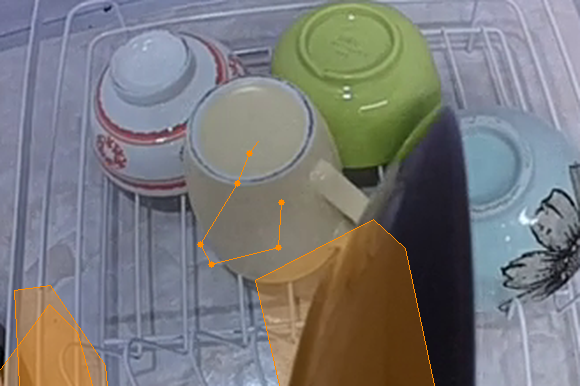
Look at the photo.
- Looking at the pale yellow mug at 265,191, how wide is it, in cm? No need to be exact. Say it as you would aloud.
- eight centimetres
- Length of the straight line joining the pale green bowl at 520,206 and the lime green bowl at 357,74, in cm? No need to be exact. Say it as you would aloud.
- twelve centimetres
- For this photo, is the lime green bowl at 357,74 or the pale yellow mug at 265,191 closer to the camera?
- the pale yellow mug
